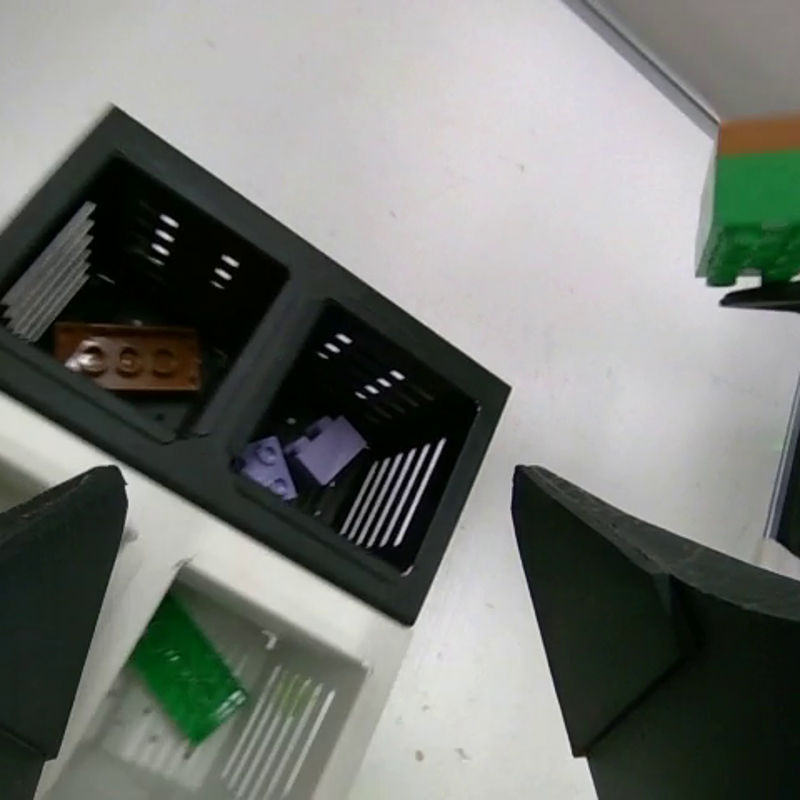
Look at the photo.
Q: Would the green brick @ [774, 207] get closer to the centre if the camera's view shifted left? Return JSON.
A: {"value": "no"}
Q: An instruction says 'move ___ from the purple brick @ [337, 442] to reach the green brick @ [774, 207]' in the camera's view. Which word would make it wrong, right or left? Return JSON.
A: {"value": "left"}
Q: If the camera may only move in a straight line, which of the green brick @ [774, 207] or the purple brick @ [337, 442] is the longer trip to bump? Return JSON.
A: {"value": "the purple brick"}
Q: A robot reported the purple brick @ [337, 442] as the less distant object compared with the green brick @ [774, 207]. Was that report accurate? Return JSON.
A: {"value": "no"}
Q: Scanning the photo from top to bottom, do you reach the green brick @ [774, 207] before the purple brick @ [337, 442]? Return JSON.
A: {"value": "yes"}
